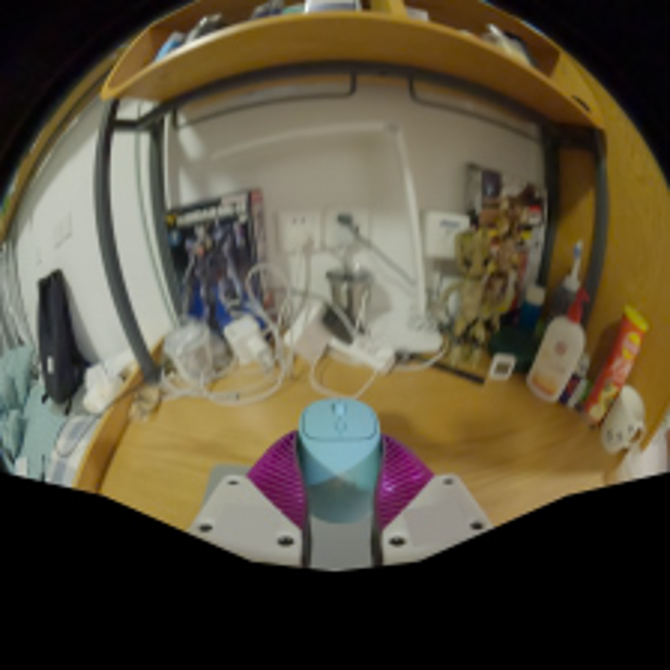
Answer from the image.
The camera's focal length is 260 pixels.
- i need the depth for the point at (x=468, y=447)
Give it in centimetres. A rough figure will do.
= 30
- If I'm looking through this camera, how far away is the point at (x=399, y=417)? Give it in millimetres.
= 357
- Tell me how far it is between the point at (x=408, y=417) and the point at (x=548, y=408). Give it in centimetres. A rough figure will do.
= 27
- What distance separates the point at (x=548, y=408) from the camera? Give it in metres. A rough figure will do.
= 0.32
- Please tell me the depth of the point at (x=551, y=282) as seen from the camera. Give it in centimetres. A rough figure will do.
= 47
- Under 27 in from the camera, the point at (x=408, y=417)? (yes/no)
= yes
